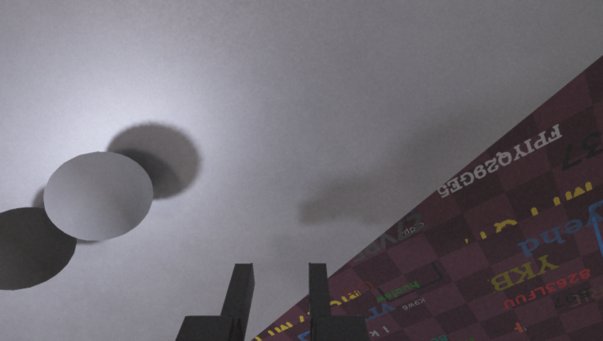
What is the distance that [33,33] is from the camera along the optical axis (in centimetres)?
11.5

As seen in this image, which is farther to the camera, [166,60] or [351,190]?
[351,190]

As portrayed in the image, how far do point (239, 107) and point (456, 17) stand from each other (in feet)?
0.324

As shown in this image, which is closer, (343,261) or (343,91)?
(343,91)

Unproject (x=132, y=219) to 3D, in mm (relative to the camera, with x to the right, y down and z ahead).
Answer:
(-74, 22, 121)

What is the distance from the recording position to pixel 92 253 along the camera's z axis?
0.549 feet

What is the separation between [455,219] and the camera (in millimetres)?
156

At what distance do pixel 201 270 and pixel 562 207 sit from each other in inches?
8.28

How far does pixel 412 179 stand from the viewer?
0.145 metres

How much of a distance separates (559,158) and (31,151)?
0.264 m

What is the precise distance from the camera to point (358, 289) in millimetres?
180

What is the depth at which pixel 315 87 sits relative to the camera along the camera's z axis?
125 mm

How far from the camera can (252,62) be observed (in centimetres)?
12.0

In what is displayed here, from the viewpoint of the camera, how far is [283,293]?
0.182 metres

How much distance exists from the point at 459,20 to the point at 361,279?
0.147 m

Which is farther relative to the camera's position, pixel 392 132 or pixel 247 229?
pixel 247 229

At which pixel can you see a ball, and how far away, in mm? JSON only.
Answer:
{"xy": [31, 248], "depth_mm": 127}

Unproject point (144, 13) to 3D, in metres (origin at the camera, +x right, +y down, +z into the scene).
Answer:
(-0.063, -0.064, 0.112)
